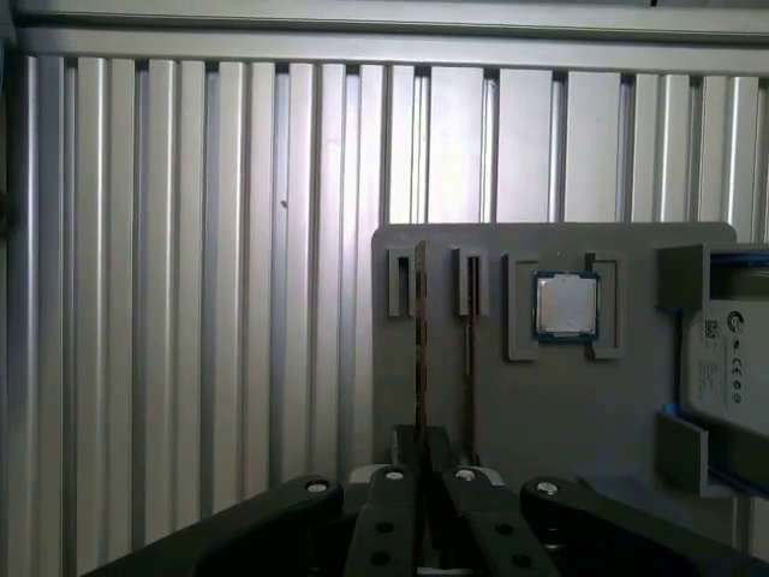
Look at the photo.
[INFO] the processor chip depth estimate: 25.2cm
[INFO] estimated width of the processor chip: 3.5cm
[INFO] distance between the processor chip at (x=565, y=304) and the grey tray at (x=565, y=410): 6.1cm
